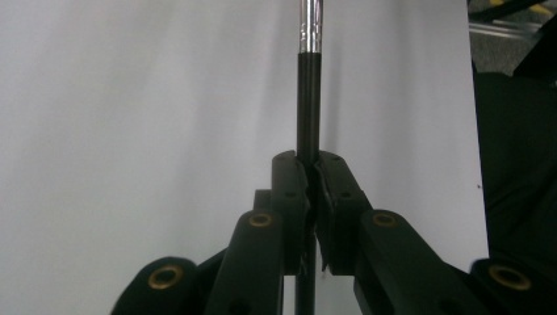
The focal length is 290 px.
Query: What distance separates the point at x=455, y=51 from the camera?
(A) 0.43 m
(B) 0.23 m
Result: (B)
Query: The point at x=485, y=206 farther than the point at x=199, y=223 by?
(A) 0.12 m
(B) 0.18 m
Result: (A)
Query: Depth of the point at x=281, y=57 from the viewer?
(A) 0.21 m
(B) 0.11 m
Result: (A)
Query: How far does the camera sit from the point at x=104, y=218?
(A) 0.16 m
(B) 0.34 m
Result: (A)
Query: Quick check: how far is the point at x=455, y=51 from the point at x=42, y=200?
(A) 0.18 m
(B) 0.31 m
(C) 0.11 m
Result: (B)
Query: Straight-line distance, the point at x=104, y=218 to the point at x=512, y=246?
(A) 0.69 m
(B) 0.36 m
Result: (B)
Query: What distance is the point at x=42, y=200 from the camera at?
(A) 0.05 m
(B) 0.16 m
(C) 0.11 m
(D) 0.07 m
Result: (B)
